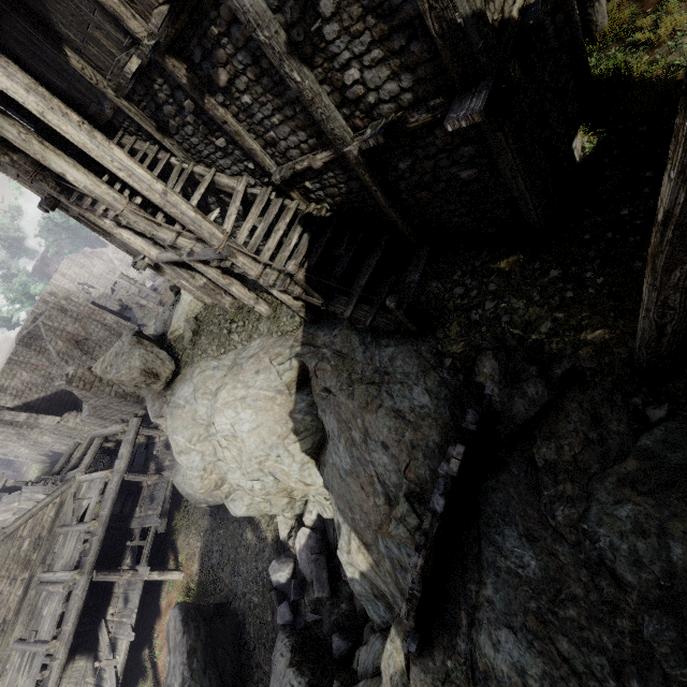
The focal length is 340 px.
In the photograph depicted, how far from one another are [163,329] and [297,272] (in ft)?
42.4

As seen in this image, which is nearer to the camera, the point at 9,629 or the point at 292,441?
the point at 292,441

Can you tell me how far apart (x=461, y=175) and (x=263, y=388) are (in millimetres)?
7570

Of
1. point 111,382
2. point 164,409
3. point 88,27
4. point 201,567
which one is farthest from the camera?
point 111,382

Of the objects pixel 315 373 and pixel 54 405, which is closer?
pixel 315 373

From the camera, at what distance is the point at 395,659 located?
16.8 feet

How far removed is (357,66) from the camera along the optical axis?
15.7ft

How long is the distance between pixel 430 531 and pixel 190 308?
13.5 meters

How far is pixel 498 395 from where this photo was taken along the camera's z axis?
550 centimetres

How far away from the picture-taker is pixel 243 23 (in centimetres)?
482

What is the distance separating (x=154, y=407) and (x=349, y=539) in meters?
10.2

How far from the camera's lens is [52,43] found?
6863 millimetres

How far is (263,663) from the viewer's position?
12.3 m

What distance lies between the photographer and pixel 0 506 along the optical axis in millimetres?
20594

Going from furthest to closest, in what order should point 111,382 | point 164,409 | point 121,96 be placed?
point 111,382
point 164,409
point 121,96

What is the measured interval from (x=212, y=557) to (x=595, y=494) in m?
17.2

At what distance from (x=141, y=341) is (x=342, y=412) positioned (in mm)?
10391

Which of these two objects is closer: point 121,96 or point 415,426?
point 415,426

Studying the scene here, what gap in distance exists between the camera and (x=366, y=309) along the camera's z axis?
7555 millimetres

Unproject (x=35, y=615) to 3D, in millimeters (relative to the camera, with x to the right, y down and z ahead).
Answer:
(-12653, 11196, 14133)

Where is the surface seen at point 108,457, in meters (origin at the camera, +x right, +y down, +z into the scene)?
(-18.87, 9.20, 27.64)

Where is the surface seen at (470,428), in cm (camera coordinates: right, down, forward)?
(190, 127, 512)

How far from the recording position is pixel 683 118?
73.7 inches
